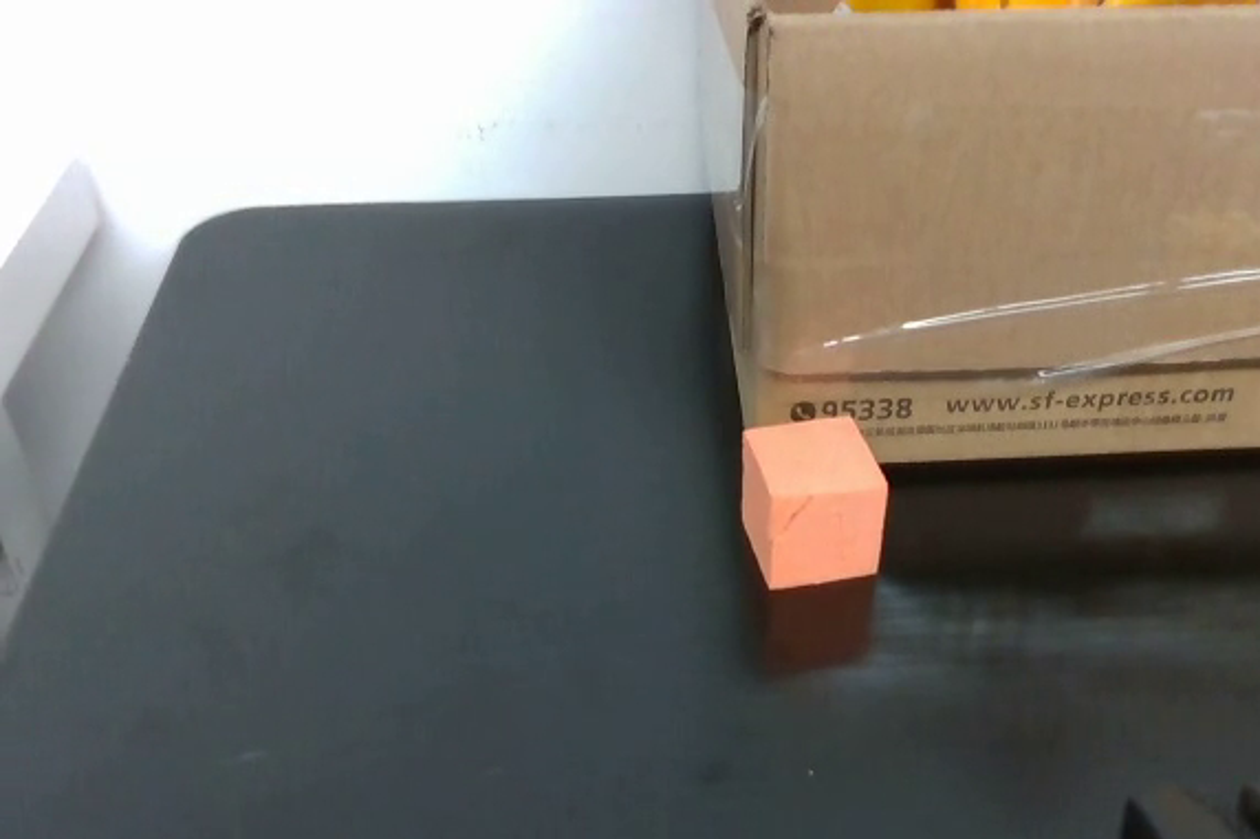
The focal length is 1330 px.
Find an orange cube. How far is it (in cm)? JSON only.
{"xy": [816, 505], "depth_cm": 39.4}
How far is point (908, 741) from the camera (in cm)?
36.3
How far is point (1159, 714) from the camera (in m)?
0.369
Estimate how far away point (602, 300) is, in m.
0.547
